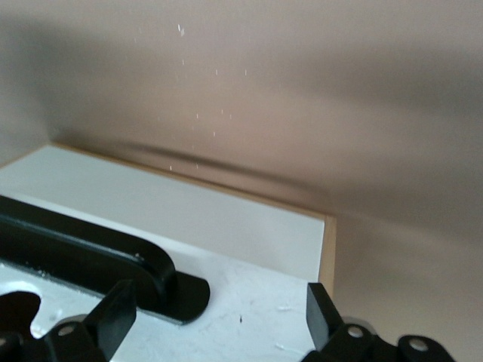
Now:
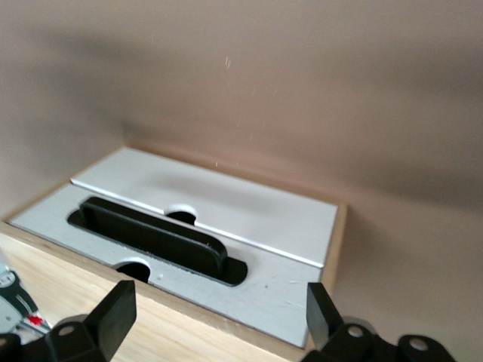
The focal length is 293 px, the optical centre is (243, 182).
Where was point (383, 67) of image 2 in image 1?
[390, 40]
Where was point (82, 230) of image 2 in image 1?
out of view
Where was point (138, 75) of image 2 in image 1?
[60, 48]
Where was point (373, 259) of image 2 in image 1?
[362, 281]
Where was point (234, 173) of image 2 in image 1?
[193, 180]
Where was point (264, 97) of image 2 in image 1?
[230, 81]
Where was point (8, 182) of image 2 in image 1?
out of view
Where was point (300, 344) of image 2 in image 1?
out of view
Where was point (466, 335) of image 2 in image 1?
[463, 361]
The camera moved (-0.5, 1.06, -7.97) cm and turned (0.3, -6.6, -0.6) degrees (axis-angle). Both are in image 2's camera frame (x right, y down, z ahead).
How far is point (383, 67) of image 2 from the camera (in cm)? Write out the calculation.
Same point in image 1: (390, 40)
Lens distortion: small
Without the rotation = (390, 40) rotated by (-0.3, 6.6, 0.6) degrees = (436, 34)
Shift in x = 436 - 383 = 53 px
Pixels from centre = 436 - 243 = 193 px
Depth = (focal length · move right - pixels from centre · move ahead) / shift = (293 · (-0.5) - 193 · (-7.97)) / 53 = (-146.5 - (-1538.21)) / 53 = 1391.71 / 53 = 26.3 cm
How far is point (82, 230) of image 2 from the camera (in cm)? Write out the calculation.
Same point in image 1: out of view, so can't triangulate
Depth by eye ≈ 29.8 cm
